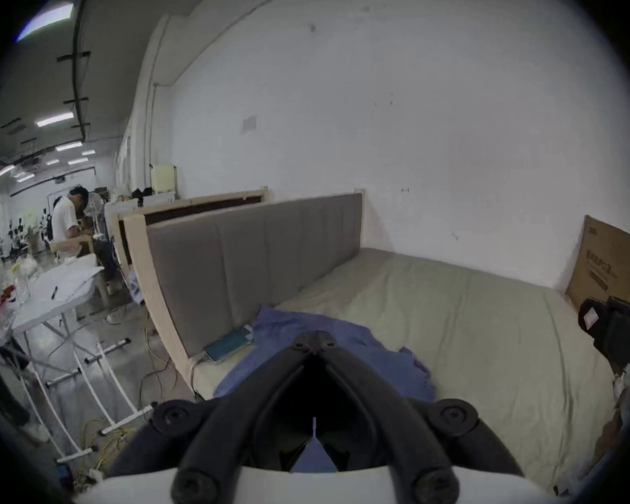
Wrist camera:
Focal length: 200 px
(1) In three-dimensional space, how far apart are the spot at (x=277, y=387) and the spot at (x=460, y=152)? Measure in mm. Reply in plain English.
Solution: The spot at (x=277, y=387) and the spot at (x=460, y=152) sit about 1258 mm from each other.
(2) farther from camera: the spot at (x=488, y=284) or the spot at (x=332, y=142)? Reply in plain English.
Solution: When the spot at (x=488, y=284) and the spot at (x=332, y=142) are compared by camera distance, the farther is the spot at (x=332, y=142).
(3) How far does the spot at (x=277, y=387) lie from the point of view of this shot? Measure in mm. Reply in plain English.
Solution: The spot at (x=277, y=387) sits 64 mm from the camera.
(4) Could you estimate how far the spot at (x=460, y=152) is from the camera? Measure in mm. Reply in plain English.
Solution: The spot at (x=460, y=152) lies at roughly 830 mm from the camera.
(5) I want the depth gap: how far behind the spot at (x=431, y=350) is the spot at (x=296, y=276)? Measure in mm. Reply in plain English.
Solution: The distance from the camera to the spot at (x=296, y=276) exceeds that to the spot at (x=431, y=350) by 302 mm.
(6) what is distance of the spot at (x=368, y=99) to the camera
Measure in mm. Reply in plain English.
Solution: Seen from the camera, the spot at (x=368, y=99) lies at a depth of 995 mm.
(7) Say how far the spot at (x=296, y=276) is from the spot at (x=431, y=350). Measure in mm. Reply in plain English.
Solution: Measured in 3D, the distance from the spot at (x=296, y=276) to the spot at (x=431, y=350) is 527 mm.
